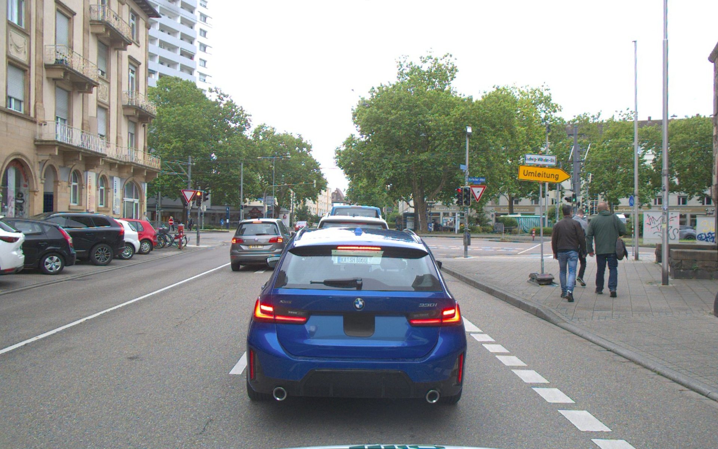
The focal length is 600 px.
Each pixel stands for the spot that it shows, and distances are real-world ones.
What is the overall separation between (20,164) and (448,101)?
51662 mm

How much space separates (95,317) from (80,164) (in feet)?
83.7

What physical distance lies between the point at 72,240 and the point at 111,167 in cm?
2066

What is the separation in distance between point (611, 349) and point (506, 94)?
6999 cm

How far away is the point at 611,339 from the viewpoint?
823 cm

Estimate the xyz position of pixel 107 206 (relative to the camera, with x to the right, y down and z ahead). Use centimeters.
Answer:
(-1553, -82, 3639)

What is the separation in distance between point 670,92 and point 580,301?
219 inches

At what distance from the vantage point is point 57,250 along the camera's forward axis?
55.8 ft

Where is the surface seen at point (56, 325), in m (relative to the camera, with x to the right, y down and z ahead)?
(-4.60, 1.48, 9.01)

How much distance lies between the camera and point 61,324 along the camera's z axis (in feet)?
29.5

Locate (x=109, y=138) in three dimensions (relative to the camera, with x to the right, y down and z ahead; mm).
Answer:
(-15483, -4757, 36564)

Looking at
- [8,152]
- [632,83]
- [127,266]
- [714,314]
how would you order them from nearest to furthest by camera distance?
[714,314] < [127,266] < [632,83] < [8,152]

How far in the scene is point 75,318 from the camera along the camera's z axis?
9670 mm

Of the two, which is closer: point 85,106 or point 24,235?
point 24,235

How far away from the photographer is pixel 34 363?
660 centimetres

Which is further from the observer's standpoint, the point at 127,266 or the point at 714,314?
the point at 127,266

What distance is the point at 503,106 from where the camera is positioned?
69.9 metres

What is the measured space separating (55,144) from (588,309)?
83.6 ft

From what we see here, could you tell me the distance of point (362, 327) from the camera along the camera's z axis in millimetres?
4316

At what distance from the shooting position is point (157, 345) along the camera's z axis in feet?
24.6

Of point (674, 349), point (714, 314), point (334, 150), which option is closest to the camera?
point (674, 349)

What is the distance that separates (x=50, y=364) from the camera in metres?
6.58

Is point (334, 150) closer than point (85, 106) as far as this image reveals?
No
